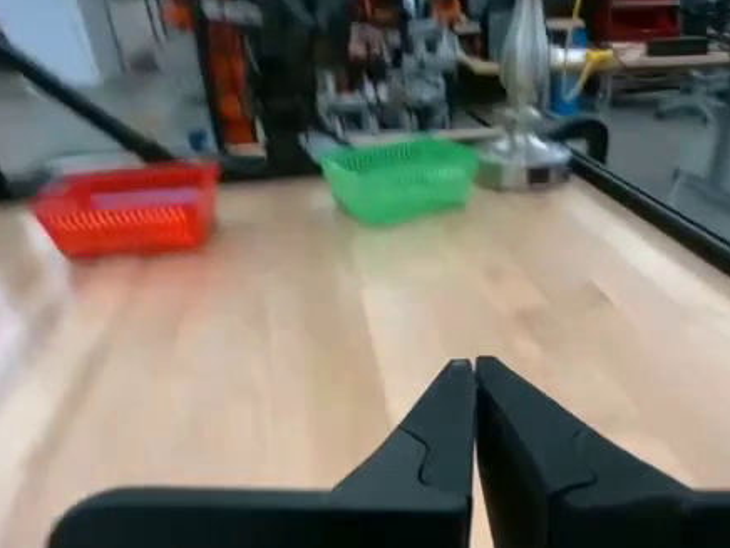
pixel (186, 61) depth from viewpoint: 256.3 cm
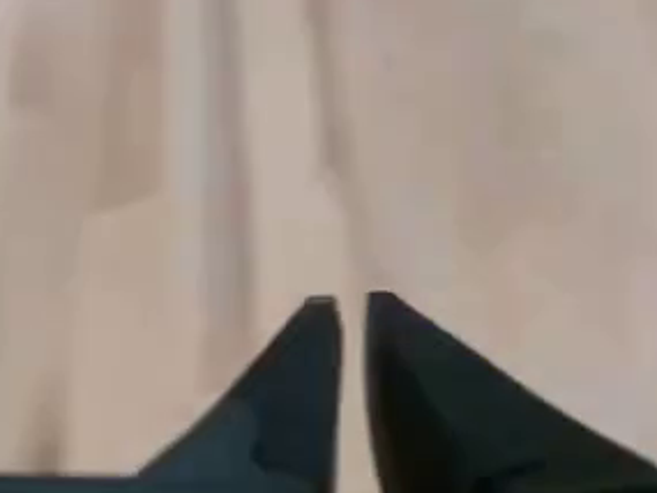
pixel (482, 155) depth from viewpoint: 32.8 cm
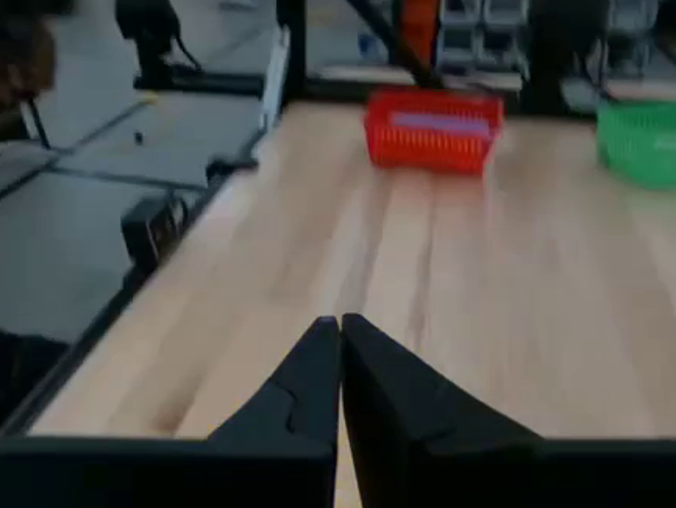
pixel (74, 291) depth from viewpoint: 164.0 cm
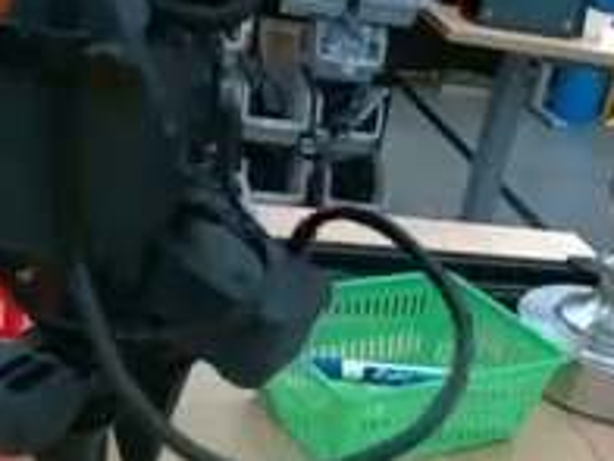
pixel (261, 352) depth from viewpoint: 34.4 cm
